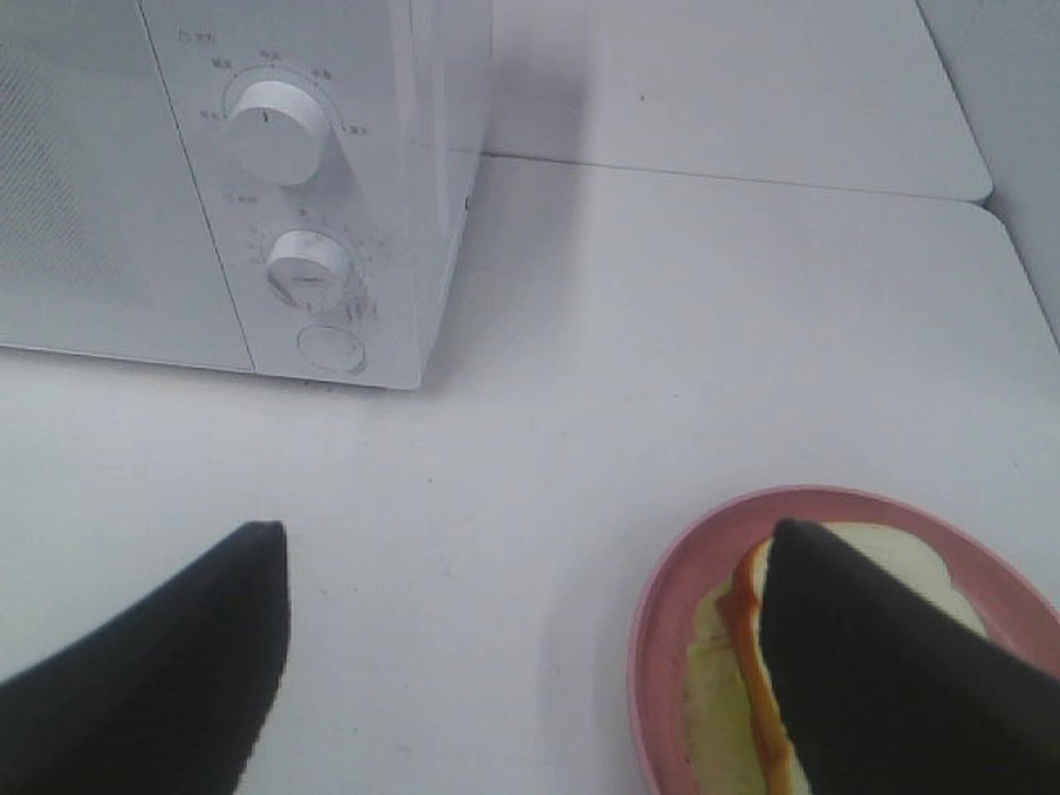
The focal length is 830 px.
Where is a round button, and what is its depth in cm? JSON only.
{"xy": [277, 131], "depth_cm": 31.8}
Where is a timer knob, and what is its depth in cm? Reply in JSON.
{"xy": [310, 269], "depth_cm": 37.1}
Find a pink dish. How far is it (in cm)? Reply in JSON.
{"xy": [701, 558], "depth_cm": 39.2}
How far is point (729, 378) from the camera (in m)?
0.498
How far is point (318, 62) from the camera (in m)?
0.311
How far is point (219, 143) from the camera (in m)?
0.344
